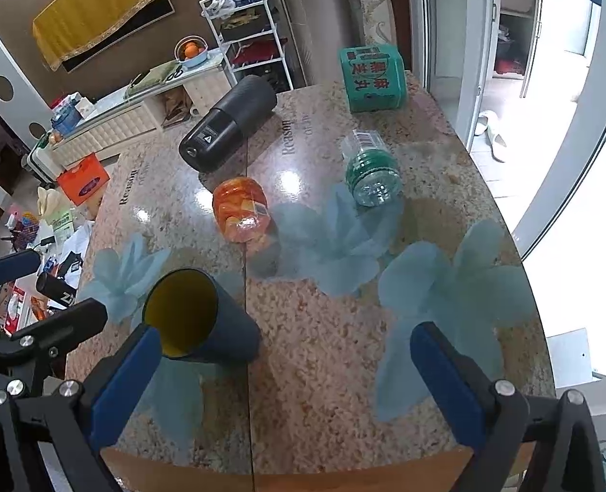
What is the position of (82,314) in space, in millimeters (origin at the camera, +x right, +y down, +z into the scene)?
(-100, 32, 105)

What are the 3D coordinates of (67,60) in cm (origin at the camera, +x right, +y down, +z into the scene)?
(-176.4, -140.0, 136.4)

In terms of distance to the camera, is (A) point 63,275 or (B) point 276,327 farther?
(A) point 63,275

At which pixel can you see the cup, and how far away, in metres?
[200,322], 0.265 metres

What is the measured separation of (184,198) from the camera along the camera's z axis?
1.414 feet

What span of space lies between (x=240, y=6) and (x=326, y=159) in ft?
4.339

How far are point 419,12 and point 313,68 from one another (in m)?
0.687

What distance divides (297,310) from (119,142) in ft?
7.130

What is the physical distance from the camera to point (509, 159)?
1195mm

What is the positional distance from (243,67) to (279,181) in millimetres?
1410

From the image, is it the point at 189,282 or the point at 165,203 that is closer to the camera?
the point at 189,282

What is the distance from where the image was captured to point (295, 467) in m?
0.229

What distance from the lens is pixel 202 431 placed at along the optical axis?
262mm

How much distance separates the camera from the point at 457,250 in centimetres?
30.2

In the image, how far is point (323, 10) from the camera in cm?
114.0

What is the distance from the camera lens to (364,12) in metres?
1.075

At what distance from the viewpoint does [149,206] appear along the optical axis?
44.4cm
